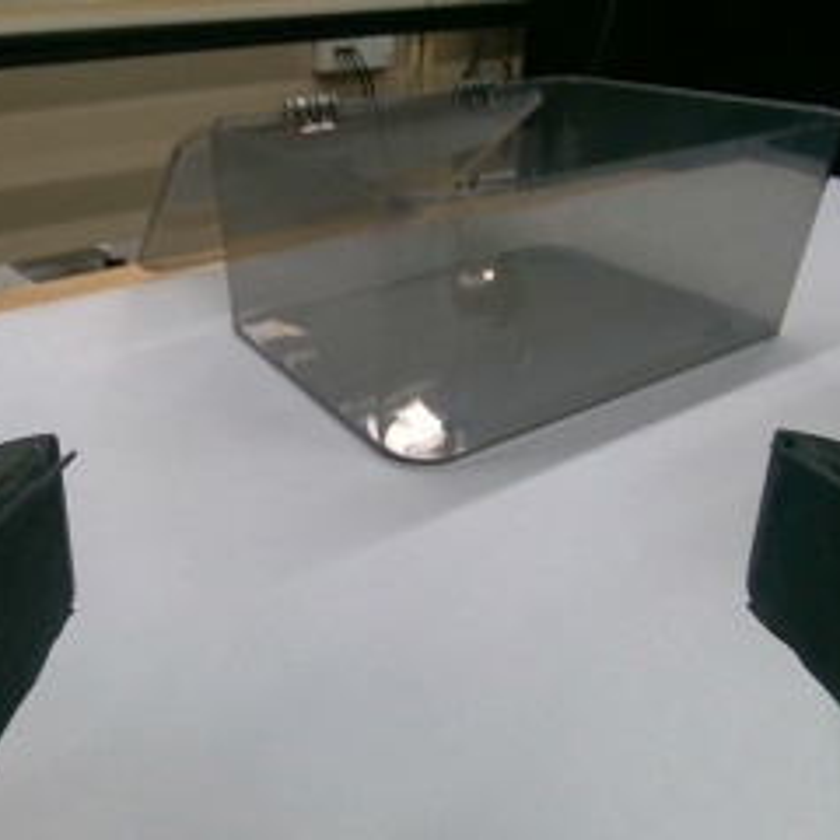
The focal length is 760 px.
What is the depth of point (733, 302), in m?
0.324
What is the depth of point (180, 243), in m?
0.446
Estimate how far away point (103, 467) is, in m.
0.281
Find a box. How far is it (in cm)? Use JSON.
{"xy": [509, 246], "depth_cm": 24.2}
